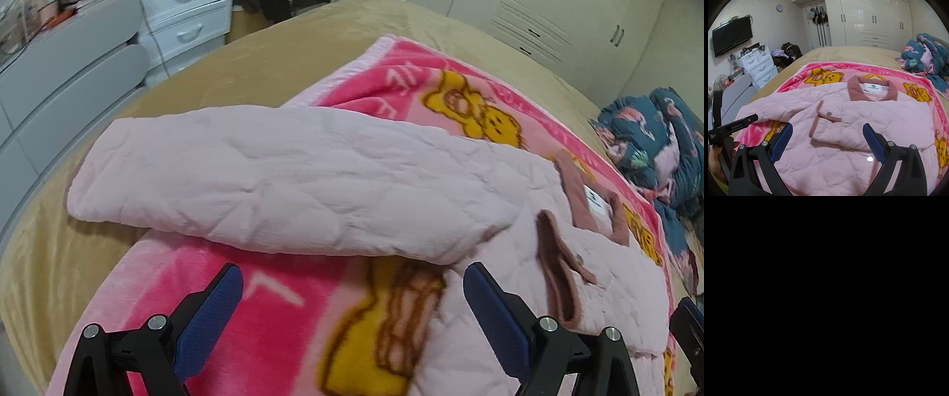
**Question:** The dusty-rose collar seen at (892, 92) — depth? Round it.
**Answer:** Looks like 32 cm.

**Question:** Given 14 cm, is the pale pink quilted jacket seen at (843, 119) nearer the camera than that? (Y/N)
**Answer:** N

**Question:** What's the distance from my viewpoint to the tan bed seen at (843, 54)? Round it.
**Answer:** Close to 96 cm.

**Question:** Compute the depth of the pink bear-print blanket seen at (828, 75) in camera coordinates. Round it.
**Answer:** The pink bear-print blanket seen at (828, 75) sits about 55 cm away.

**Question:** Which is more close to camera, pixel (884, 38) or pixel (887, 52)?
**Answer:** Should be pixel (887, 52).

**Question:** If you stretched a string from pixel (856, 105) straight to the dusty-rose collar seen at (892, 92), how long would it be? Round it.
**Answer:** Best guess: 20 cm.

